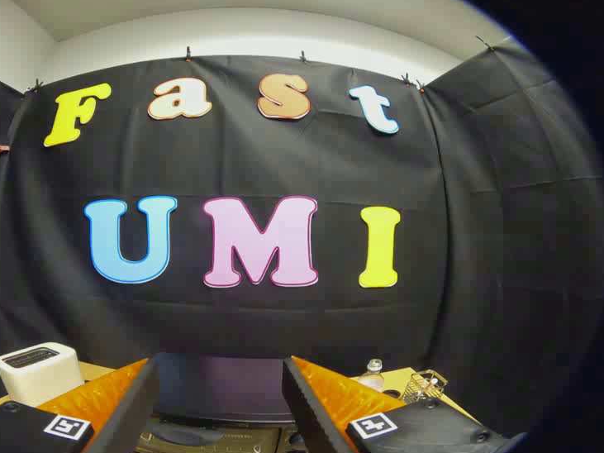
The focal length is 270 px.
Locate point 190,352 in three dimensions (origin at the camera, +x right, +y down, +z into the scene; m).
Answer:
(-0.327, 0.454, 0.706)

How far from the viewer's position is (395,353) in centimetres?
89.6

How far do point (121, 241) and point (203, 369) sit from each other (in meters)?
0.554

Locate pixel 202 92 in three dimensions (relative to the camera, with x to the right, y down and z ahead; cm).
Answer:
(-31.8, -58.3, 84.1)

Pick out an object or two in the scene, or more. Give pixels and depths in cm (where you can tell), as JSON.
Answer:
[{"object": "black toaster oven", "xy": [221, 418], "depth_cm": 25.8}, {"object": "white pop-up toaster", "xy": [40, 371], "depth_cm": 26.8}, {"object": "small wire basket", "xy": [425, 387]}, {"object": "clear bottle", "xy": [371, 373]}]

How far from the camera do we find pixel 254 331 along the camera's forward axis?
775 mm

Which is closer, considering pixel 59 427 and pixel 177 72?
pixel 59 427

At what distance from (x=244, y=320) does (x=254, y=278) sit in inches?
6.11

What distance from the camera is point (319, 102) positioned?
3.141 feet

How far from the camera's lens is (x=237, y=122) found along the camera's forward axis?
856 millimetres

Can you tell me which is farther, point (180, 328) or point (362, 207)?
point (362, 207)

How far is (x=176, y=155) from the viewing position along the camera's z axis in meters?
0.790

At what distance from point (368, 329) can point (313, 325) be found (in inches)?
8.36

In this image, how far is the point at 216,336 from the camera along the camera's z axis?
74.0cm

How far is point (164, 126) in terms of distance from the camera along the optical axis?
2.595 feet

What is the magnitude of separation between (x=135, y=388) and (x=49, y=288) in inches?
35.64

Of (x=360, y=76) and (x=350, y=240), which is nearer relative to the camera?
(x=350, y=240)

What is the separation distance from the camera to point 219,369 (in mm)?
407
